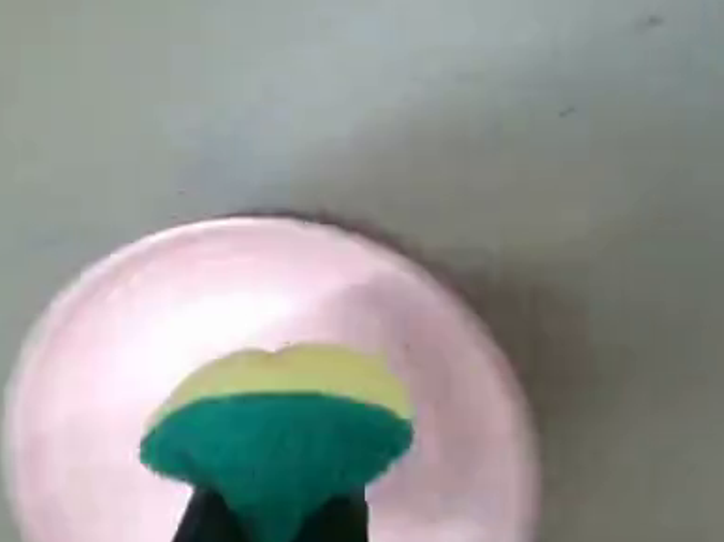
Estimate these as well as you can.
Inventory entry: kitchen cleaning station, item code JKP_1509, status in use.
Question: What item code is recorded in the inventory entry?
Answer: The recorded item code is JKP_1509.

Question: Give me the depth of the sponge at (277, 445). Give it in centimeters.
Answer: 13.1 centimetres

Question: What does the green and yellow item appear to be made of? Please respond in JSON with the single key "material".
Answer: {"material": "sponge foam"}

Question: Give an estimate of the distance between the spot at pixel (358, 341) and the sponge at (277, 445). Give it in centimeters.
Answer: 13.9 centimetres

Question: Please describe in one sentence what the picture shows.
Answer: The picture shows a green and yellow sponge-like item, with dark gripper fingers at its lower edge, over a round pink plate on a grey surface.

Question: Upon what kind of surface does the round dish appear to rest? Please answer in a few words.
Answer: A plain grey surface

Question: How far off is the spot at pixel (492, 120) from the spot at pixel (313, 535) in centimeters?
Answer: 17.4 centimetres

